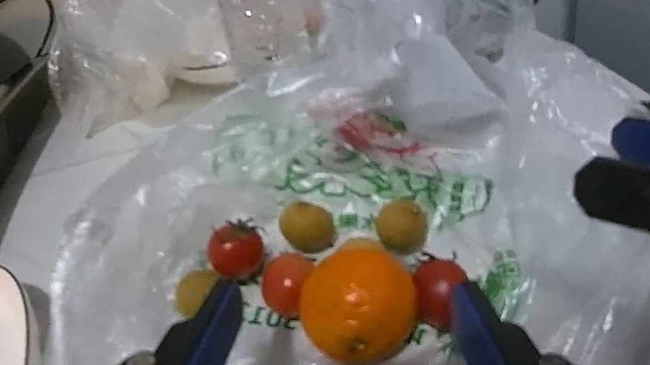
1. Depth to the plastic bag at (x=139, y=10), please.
roughly 0.234 m
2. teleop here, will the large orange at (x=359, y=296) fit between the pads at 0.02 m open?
no
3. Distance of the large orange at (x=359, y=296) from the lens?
roughly 0.127 m
